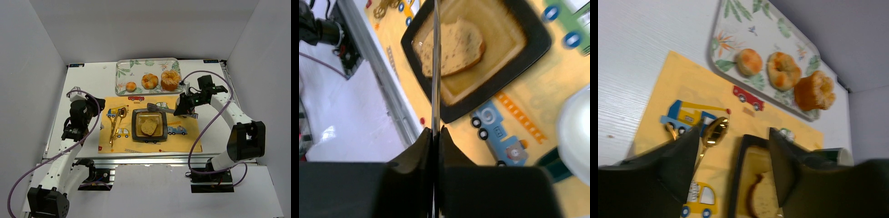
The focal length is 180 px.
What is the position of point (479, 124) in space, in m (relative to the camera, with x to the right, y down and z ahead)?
(0.055, 0.020, 0.282)

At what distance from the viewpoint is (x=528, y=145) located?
0.242m

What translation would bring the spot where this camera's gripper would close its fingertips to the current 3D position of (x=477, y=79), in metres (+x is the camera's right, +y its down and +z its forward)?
(0.057, -0.066, 0.120)

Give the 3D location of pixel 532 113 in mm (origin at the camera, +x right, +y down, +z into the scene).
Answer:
(117, 3, 236)

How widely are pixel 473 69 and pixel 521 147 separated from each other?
0.438 feet

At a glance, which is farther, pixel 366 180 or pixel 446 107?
pixel 446 107

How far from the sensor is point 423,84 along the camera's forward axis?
0.317 m

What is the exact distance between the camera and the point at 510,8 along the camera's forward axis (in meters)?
0.228

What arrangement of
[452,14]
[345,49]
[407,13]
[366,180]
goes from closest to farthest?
1. [366,180]
2. [452,14]
3. [407,13]
4. [345,49]

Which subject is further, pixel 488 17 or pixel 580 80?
pixel 488 17

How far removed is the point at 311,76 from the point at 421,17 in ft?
2.022

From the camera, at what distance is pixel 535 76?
0.231 metres

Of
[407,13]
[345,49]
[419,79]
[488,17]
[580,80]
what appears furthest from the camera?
[345,49]

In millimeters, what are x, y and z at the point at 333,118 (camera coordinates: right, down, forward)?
(-374, 22, 596)

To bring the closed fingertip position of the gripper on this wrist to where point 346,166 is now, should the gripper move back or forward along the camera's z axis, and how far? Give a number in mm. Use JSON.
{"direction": "back", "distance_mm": 116}

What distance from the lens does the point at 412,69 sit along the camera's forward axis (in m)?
0.329

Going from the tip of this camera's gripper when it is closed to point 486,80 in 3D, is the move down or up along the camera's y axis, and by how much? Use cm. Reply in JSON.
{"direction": "up", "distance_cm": 6.1}

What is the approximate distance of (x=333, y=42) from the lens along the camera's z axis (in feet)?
1.599

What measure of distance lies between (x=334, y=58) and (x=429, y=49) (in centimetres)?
42.4

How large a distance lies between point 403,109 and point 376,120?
103mm

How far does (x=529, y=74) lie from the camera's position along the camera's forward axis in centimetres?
23.5

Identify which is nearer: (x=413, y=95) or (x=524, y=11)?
(x=524, y=11)

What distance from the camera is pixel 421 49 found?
1.055ft

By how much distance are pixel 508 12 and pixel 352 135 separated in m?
0.507

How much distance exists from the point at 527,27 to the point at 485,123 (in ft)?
0.462

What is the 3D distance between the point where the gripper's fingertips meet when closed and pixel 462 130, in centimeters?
15.8

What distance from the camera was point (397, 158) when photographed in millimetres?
85
